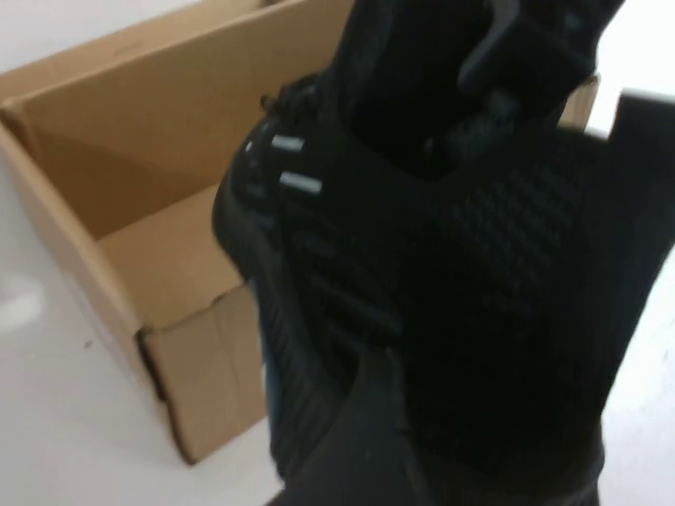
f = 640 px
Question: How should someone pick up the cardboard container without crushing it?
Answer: Grip a side wall gently

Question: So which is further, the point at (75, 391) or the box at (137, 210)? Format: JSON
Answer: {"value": "box at (137, 210)"}

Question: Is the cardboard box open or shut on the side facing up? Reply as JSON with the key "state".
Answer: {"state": "open"}

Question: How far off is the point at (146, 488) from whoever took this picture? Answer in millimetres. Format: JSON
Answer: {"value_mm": 360}

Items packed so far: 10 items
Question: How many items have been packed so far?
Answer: 10 items

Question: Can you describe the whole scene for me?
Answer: A brown cardboard box sits on a pale, whitish surface. A large black object with ridged parts and two small light marks fills much of the view in front of it. The picture is a bit blurry.

